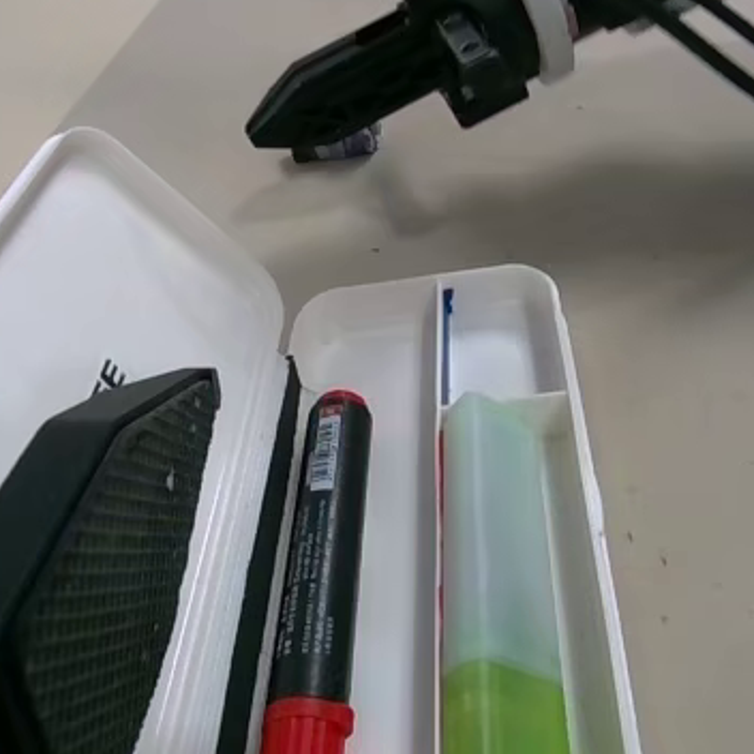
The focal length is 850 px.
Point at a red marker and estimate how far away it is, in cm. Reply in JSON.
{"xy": [307, 725], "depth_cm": 17.8}
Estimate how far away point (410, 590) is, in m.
0.217
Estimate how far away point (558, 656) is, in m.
0.189
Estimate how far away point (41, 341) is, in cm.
19.7
